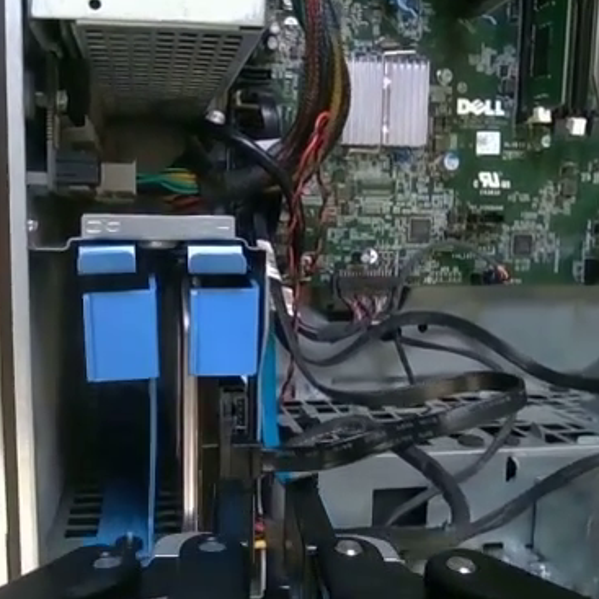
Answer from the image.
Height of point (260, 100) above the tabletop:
42 mm
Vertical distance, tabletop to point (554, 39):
39 mm
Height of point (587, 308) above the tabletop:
0 mm
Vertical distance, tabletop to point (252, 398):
143 mm
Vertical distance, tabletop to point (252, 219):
64 mm
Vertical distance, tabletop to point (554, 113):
35 mm
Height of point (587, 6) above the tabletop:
25 mm
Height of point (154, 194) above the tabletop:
77 mm
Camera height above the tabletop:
334 mm
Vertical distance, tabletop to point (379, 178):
16 mm
